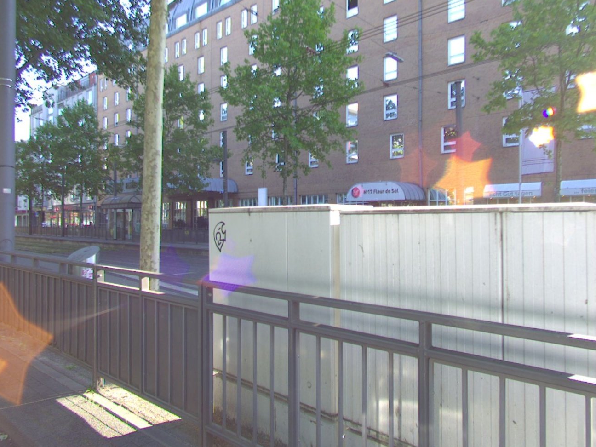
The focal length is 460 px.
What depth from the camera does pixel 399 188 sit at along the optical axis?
29.0 m

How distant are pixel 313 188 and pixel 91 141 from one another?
781 inches

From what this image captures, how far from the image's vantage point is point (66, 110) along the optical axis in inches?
1517

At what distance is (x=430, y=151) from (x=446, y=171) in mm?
1701

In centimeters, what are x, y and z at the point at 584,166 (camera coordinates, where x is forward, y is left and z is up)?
(2467, -1527, 295)

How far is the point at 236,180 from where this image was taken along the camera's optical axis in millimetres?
44093

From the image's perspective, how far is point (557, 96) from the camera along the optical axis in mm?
13030

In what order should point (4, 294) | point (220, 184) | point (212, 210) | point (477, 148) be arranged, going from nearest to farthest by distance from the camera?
point (212, 210) → point (4, 294) → point (220, 184) → point (477, 148)

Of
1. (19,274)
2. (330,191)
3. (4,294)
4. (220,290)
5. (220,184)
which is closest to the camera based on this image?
(19,274)

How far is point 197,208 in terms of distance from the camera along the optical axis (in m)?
48.9

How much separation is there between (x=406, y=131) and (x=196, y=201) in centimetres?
2515

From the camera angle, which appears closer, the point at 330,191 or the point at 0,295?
the point at 0,295

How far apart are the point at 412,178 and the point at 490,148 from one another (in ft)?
17.7

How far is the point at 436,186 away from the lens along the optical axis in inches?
1193

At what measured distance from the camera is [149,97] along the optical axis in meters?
4.15

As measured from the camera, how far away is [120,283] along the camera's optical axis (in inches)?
405

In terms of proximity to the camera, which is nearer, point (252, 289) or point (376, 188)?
point (252, 289)

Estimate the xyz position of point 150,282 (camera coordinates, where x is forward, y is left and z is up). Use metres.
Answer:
(10.59, 3.41, -1.31)

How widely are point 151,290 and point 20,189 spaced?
4211 cm

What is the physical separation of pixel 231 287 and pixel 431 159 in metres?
22.6

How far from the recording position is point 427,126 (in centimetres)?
3072

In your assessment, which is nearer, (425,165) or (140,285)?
(140,285)

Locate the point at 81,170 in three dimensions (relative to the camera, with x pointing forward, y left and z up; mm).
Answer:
(38863, 18555, 4411)
